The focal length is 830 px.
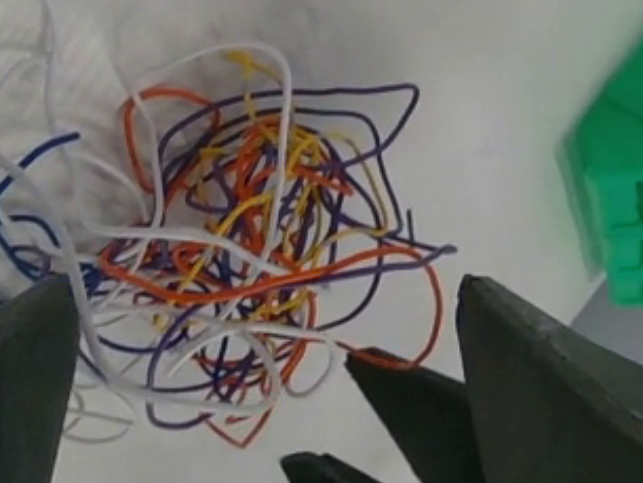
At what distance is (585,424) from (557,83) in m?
0.393

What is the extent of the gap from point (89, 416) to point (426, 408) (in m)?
0.120

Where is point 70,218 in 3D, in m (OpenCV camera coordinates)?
(-0.071, -0.007, 0.229)

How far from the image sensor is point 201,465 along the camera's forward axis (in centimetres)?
39.2

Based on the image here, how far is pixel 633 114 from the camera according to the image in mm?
511

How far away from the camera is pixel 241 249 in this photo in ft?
0.831

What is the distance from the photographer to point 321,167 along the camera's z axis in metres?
0.267

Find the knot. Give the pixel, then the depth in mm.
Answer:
(239, 224), 265 mm

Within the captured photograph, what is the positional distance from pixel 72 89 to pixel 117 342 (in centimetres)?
10.2

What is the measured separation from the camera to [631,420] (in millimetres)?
84

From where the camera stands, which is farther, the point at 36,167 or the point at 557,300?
the point at 557,300

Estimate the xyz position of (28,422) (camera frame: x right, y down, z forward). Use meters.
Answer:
(-0.042, 0.026, 0.118)

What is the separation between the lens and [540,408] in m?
0.107

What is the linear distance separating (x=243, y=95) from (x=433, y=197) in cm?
18.2

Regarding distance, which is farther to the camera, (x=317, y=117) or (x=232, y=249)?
(x=317, y=117)

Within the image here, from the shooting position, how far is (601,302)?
924 millimetres

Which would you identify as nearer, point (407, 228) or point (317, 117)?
point (317, 117)

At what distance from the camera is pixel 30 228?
21.9cm
